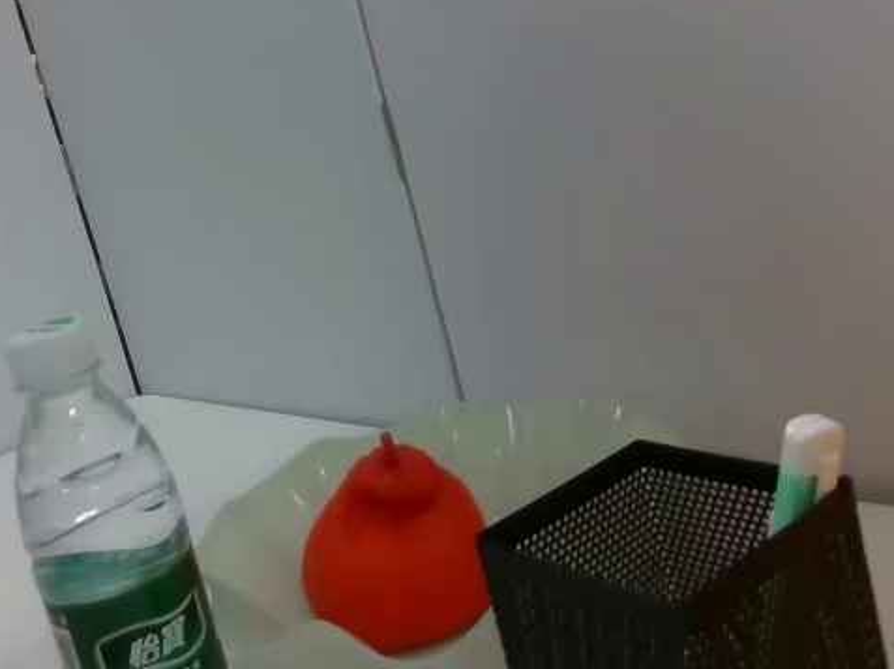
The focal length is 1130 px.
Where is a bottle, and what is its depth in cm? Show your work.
Position in the image: (104, 529)
Edges: (21, 526), (175, 483)
Span in the image = √((175 - 21)² + (526 - 483)²) = 160 px
Real span ≈ 5.8 cm
Depth = focal length × real span / span in the image = 1130 × 5.8 / 160 = 41.0 cm
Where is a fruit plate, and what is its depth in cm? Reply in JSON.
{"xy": [512, 454], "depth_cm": 56.0}
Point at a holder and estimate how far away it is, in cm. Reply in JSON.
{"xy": [645, 564], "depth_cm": 35.3}
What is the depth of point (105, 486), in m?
0.41
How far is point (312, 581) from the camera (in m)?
0.49
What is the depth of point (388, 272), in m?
0.70
